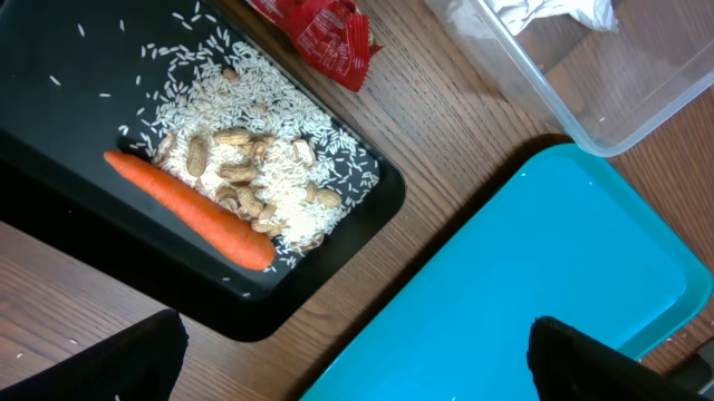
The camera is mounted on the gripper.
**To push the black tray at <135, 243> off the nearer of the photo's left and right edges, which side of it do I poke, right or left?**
right

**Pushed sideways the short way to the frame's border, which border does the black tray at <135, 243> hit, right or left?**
left

